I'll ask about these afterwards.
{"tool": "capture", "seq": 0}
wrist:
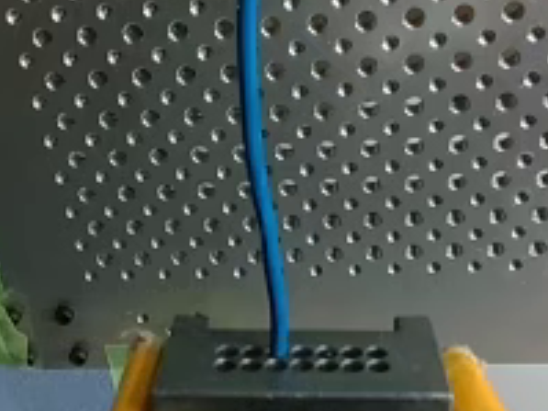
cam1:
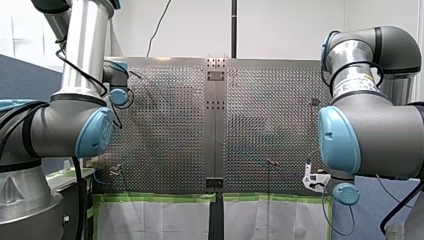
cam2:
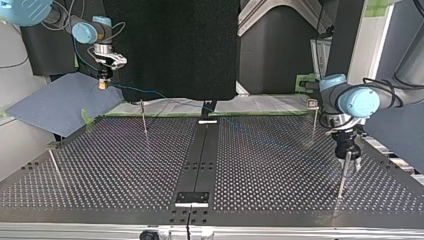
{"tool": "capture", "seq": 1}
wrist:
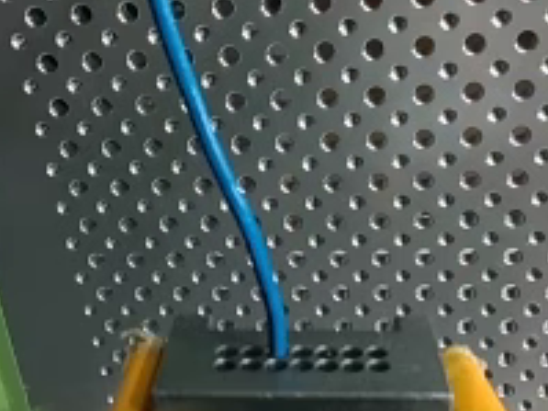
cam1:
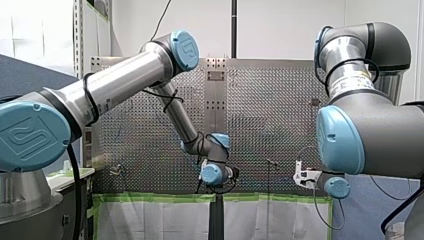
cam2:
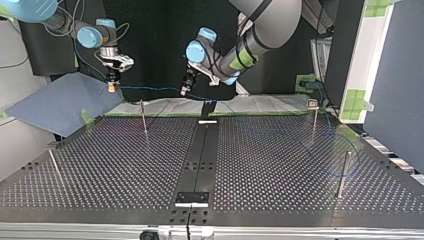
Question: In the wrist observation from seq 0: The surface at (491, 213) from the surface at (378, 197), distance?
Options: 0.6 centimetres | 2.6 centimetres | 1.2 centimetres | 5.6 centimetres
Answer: 5.6 centimetres

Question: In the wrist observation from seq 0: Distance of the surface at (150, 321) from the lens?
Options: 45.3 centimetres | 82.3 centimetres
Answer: 45.3 centimetres

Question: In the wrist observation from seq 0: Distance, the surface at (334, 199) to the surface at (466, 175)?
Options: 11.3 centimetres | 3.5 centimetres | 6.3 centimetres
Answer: 6.3 centimetres

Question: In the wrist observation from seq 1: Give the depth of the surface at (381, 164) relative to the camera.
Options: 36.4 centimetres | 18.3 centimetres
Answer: 36.4 centimetres

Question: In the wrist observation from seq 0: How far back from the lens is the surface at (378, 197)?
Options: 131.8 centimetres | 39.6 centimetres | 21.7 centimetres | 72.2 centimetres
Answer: 39.6 centimetres

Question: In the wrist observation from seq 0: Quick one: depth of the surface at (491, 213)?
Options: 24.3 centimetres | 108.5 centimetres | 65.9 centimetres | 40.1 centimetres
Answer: 40.1 centimetres

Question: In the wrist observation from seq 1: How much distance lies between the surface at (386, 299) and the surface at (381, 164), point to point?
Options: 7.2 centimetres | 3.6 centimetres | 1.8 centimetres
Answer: 7.2 centimetres

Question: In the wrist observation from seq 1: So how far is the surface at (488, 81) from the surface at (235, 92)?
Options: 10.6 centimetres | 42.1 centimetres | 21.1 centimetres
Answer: 10.6 centimetres

